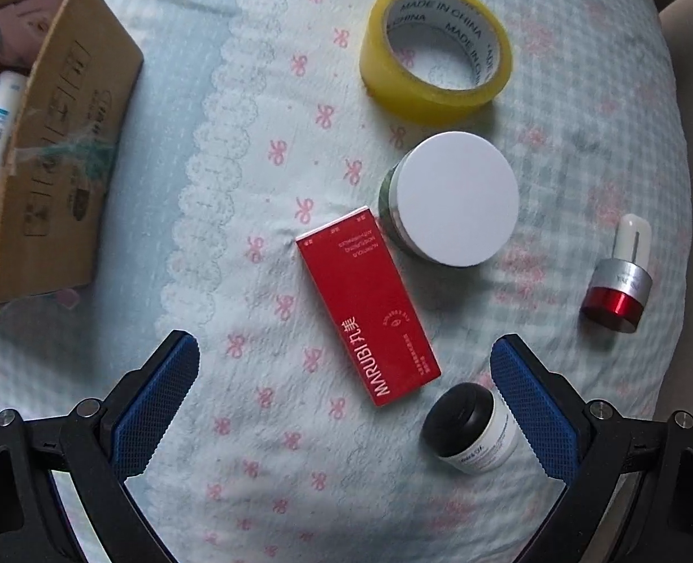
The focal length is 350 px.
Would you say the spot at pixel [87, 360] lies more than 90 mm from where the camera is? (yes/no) yes
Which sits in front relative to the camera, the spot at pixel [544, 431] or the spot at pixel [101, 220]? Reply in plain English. The spot at pixel [544, 431] is closer.
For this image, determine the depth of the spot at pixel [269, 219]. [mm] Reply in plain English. About 201 mm.
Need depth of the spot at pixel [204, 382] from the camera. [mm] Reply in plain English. Around 205 mm.
